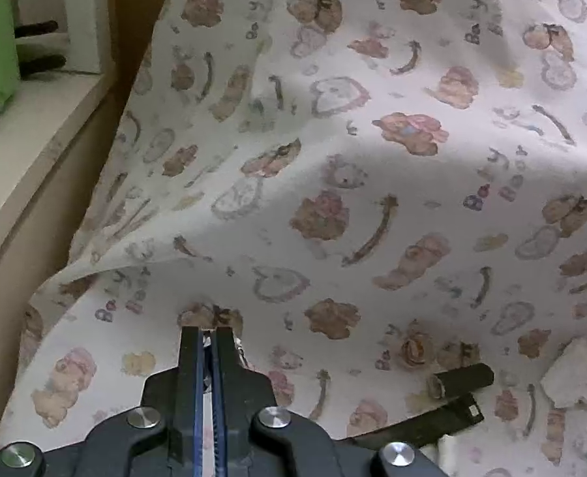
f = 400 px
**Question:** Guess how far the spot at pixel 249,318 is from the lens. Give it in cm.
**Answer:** 22.9

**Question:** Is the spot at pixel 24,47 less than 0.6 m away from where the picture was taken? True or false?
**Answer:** True

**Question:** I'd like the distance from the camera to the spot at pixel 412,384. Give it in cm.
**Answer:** 23.2

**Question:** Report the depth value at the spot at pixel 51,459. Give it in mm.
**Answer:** 58

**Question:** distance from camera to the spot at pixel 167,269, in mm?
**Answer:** 215

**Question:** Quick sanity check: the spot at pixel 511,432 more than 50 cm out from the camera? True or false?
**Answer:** False

